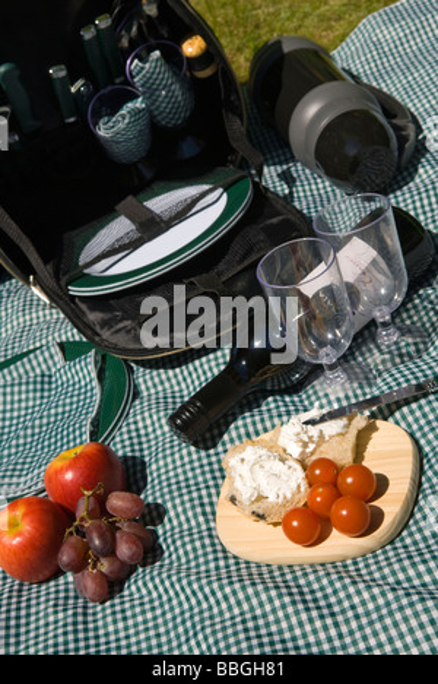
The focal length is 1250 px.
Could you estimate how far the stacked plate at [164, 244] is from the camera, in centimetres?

About 133.9 centimetres.

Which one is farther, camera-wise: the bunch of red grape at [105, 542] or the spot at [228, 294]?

The spot at [228, 294].

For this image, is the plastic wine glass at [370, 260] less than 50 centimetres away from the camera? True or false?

False.

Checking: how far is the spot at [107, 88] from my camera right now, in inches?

About 57.2 inches.

